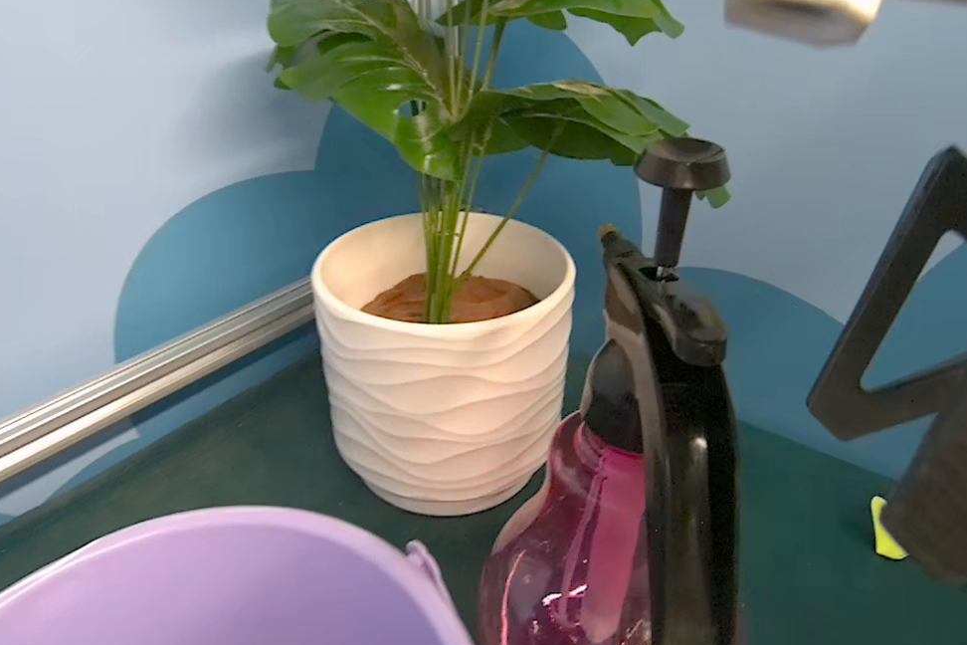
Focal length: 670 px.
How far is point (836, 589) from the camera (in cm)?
45.3
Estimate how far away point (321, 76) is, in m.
0.425
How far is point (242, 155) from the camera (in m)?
0.575
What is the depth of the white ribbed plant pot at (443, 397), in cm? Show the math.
Actual size ≈ 17.4 cm
Edge pixels: (321, 356), (565, 376)
Apparent size = √((565 - 321)² + (376 - 356)²) = 245 px
Depth = focal length × actual size / apparent size = 670 × 17.4 / 245 = 47.6 cm
